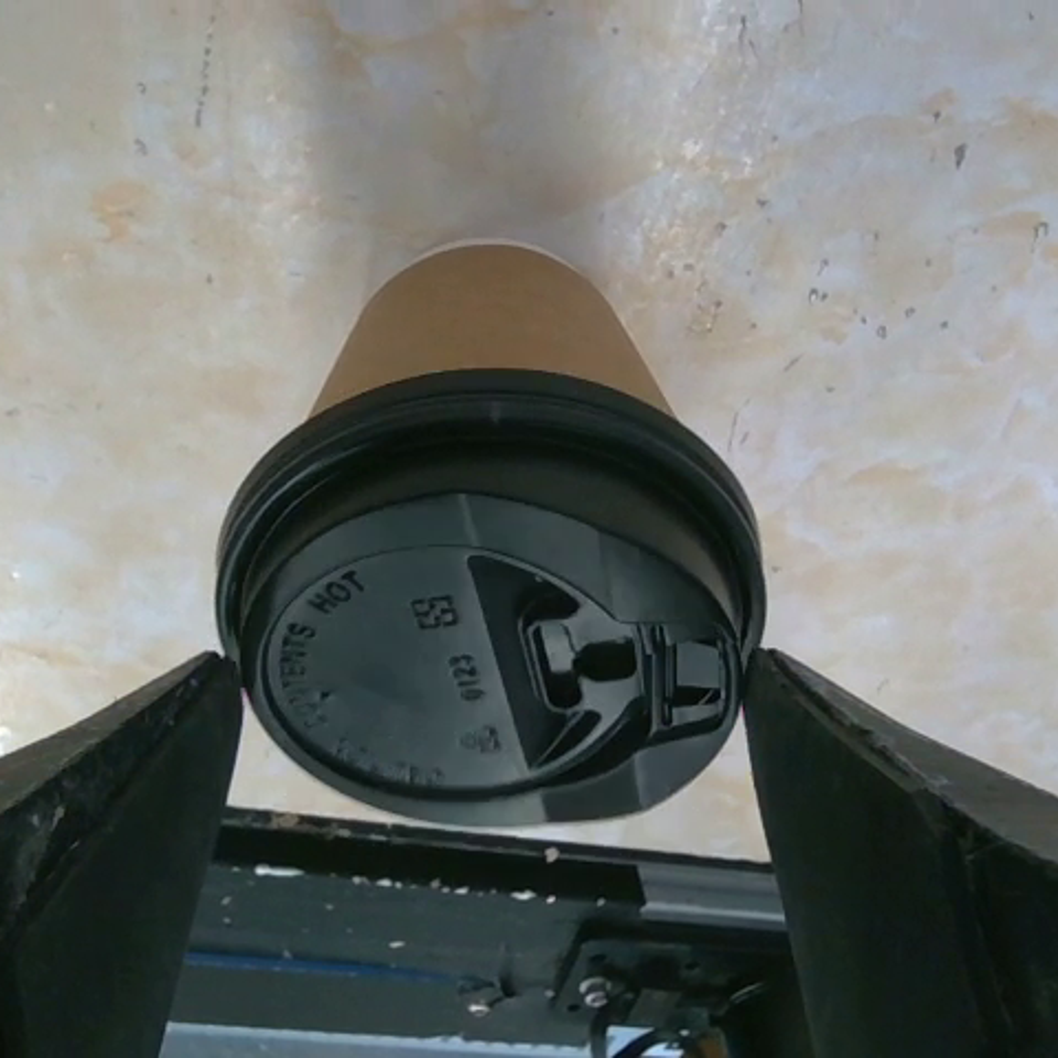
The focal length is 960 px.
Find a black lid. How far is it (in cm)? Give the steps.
Pixel: (492, 594)
Opposite edges: (219, 598), (761, 598)
Size in the image = 761 - 219 = 542 px
Actual size ≈ 8.4 cm
Distance from the camera = focal length × actual size / size in the image = 960 × 8.4 / 542 = 14.9 cm
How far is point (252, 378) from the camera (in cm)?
23.3
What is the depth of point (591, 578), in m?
0.134
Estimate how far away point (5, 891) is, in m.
0.079
